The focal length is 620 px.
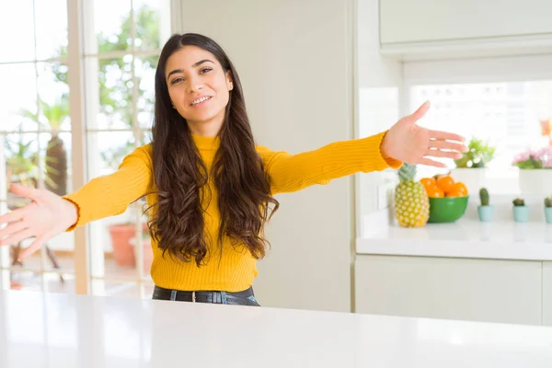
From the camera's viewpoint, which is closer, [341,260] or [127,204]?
[127,204]

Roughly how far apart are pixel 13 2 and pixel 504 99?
2970 mm

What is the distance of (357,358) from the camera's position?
79cm

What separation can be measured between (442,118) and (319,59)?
3.01 feet

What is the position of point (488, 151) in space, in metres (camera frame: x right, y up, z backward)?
(0.93, 0.14, -2.70)

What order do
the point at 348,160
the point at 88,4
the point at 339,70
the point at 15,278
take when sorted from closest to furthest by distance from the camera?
1. the point at 348,160
2. the point at 339,70
3. the point at 88,4
4. the point at 15,278

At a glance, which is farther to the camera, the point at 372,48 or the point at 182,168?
the point at 372,48

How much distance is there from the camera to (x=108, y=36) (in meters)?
6.49

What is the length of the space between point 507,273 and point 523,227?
0.48m

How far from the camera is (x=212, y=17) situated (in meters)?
2.23

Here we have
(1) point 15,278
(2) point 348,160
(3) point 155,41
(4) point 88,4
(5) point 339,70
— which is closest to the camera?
(2) point 348,160

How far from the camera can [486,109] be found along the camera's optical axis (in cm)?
273

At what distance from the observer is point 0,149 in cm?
322

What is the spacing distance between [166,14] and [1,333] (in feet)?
7.07

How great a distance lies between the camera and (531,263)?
198 centimetres

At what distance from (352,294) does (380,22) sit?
991 millimetres

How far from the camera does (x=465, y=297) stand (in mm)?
2041

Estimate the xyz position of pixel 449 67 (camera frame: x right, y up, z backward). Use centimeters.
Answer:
(77, 52, -274)

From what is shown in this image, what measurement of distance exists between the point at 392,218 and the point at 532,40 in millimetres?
866

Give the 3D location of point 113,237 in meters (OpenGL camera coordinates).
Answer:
(-1.88, -0.62, -7.13)

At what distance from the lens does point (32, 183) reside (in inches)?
151

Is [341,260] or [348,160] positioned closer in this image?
[348,160]

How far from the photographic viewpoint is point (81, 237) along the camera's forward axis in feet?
8.80
